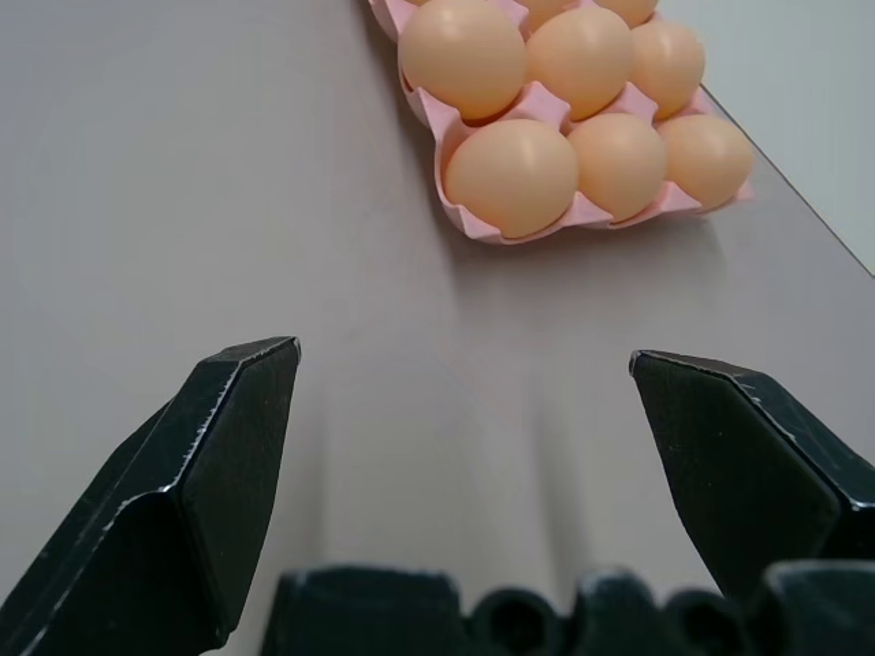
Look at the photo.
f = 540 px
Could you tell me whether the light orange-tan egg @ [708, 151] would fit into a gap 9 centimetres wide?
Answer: yes
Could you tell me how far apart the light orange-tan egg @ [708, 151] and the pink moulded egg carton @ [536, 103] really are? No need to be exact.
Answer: about 7 centimetres
